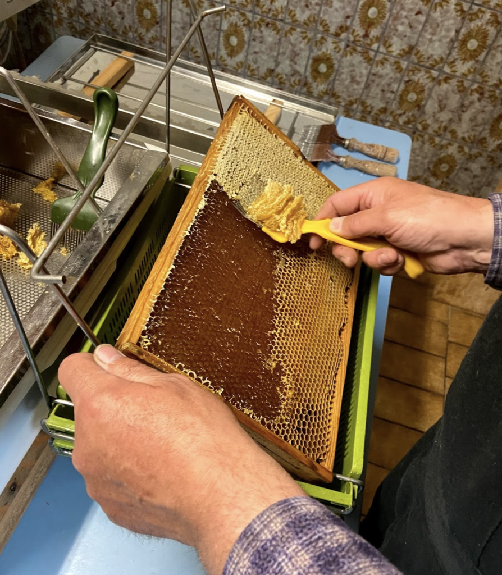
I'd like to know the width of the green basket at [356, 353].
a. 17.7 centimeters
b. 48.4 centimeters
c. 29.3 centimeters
c

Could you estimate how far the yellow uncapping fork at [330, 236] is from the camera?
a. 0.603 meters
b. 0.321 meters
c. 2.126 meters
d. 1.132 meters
a

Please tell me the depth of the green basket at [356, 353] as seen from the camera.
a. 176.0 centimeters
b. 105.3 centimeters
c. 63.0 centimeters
c

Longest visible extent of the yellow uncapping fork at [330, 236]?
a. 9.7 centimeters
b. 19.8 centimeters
b

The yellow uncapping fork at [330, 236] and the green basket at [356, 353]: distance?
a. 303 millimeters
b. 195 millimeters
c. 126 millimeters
c

